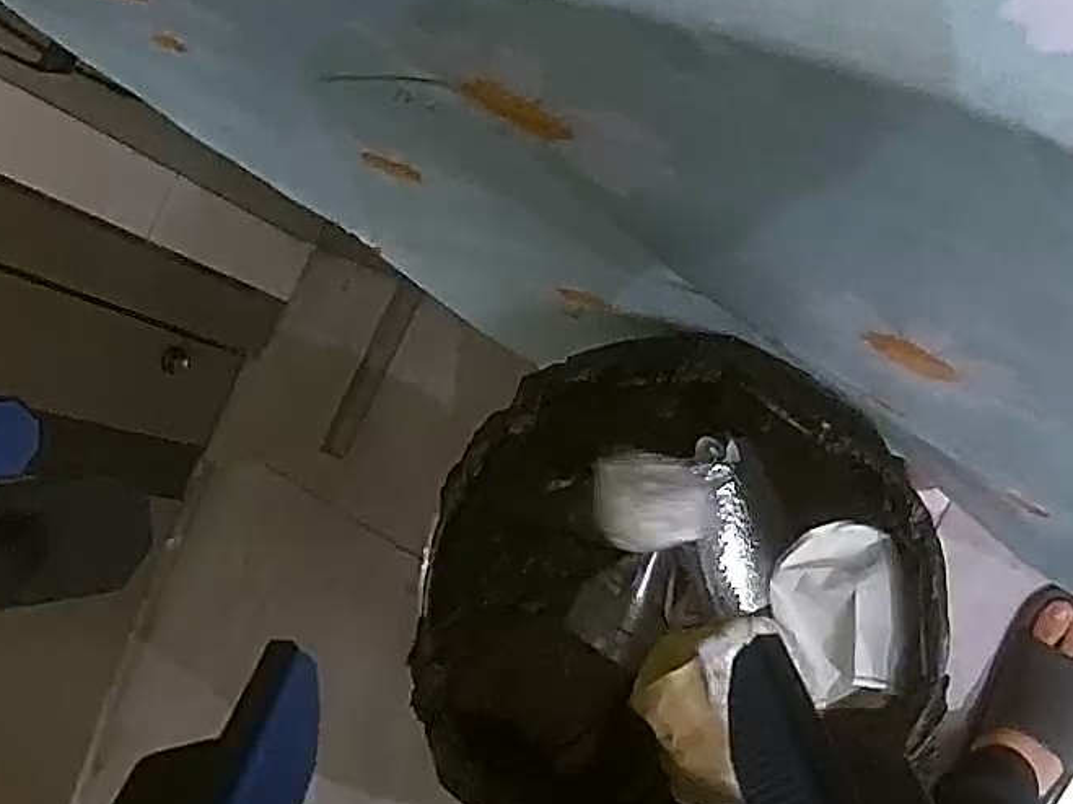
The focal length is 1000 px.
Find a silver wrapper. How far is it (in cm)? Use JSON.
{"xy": [738, 557], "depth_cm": 47.9}
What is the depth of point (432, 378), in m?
1.097
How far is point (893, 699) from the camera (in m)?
0.402
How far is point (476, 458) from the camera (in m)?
0.473
